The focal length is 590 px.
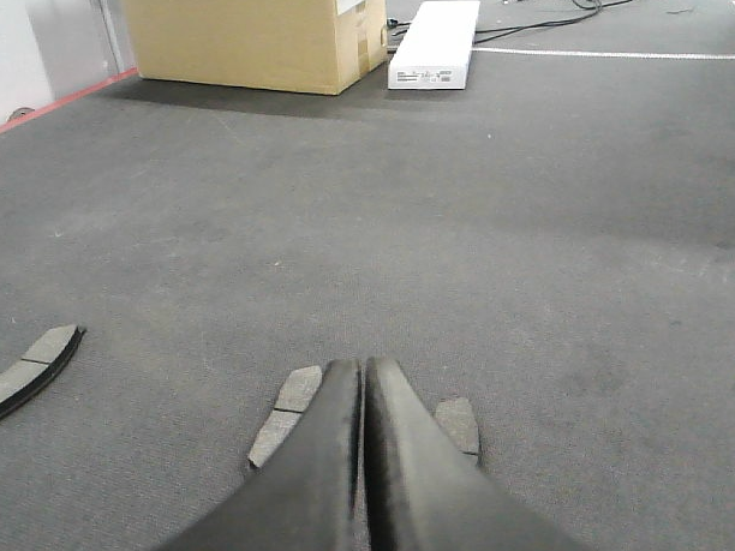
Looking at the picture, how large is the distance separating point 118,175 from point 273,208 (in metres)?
0.261

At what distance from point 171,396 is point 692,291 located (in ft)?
1.508

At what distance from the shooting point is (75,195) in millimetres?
781

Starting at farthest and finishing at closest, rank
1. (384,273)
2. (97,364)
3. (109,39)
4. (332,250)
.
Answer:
(109,39) → (332,250) → (384,273) → (97,364)

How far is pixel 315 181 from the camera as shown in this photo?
774 millimetres

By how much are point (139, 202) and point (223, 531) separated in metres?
0.745

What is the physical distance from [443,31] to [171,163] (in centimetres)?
66.2

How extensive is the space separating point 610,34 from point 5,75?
4.046 ft

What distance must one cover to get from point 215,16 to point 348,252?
67.4 centimetres

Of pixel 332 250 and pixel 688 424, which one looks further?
pixel 332 250

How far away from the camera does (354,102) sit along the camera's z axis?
103.0cm

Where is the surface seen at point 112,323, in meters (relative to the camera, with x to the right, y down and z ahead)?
(-0.235, 0.044, 0.548)

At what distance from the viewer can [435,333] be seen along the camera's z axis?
0.513 meters

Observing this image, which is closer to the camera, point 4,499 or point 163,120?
point 4,499

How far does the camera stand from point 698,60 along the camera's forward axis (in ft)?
3.661

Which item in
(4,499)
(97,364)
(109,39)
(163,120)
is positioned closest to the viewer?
(4,499)

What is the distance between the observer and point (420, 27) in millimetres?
1251

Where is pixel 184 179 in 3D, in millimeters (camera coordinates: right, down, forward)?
(-249, -131, 804)

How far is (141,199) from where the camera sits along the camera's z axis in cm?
75.9

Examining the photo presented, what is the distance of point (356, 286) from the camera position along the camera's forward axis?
576 millimetres

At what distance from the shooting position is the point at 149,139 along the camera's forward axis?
3.075 feet

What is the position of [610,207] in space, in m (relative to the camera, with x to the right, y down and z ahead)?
(0.276, -0.078, 0.680)

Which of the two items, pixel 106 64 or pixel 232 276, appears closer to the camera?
pixel 232 276
